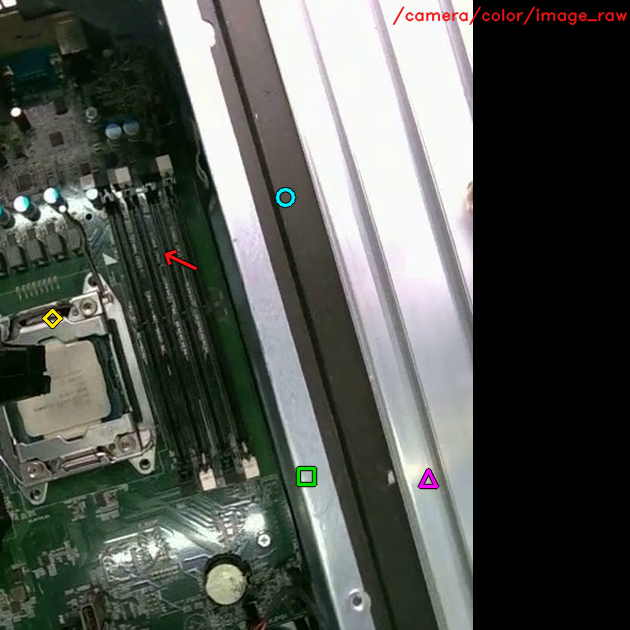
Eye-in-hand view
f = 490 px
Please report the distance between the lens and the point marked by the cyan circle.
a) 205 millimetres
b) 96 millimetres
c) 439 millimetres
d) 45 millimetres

b)

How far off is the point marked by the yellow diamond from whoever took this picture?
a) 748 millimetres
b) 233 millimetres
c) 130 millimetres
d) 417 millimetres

b)

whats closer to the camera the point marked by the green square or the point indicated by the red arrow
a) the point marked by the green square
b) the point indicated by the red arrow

a)

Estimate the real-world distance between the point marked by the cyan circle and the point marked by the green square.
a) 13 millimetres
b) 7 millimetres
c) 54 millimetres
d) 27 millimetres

c)

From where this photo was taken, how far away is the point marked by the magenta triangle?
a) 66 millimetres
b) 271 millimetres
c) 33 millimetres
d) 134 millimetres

b)

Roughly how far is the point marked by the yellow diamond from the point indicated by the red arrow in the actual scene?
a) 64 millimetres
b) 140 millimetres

a)

